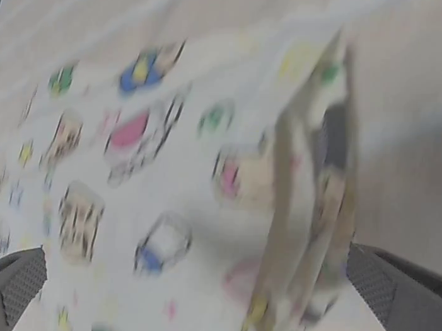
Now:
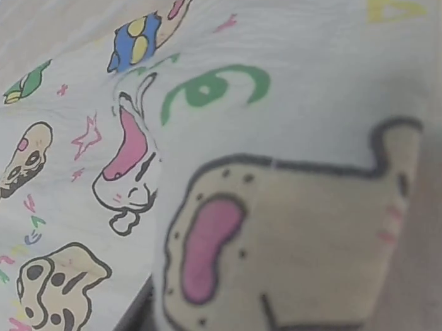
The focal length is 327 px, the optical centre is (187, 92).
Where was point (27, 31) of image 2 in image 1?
[32, 37]
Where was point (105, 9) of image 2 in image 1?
[104, 25]
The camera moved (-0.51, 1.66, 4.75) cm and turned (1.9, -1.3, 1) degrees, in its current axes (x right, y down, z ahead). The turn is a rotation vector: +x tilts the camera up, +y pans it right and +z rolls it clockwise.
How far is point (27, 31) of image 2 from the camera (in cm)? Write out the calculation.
In image 1: (32, 37)
Lens distortion: too large to triangulate
Depth ≈ 36.9 cm
